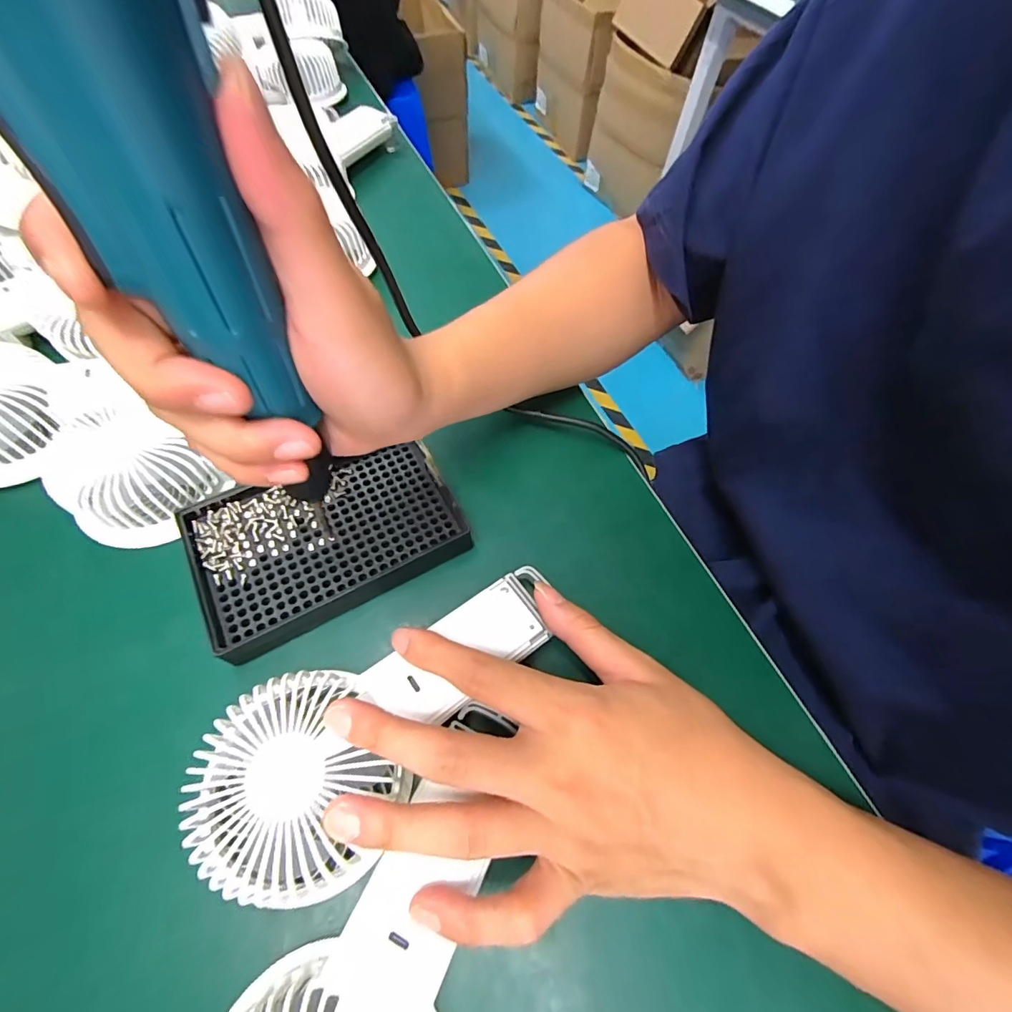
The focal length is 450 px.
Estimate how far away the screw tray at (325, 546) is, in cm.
25.7
